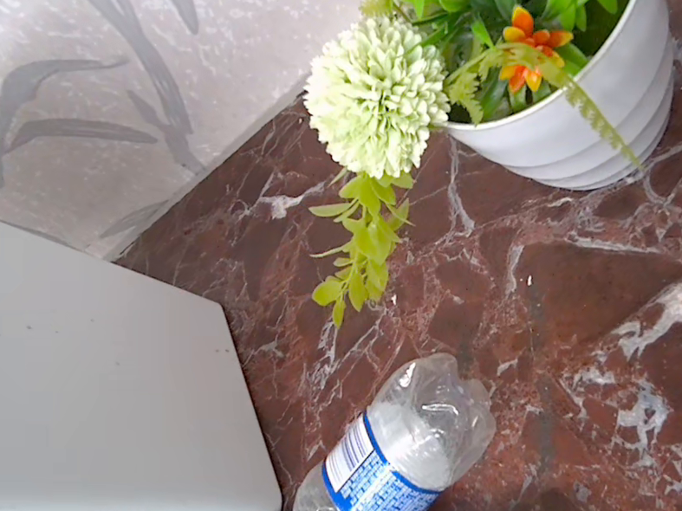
The distance from the camera to the spot at pixel 607,163 is 11 inches.
The spot at pixel 221,487 appears at a camera distance of 15 inches.
Between the spot at pixel 229,397 and the spot at pixel 49,317, the one that lies farther from the camera is the spot at pixel 229,397.
From where the picture was taken, the spot at pixel 5,410 is about 13 inches away.
Measured point to point, the spot at pixel 5,410 and the spot at pixel 607,163 are 13 inches apart.
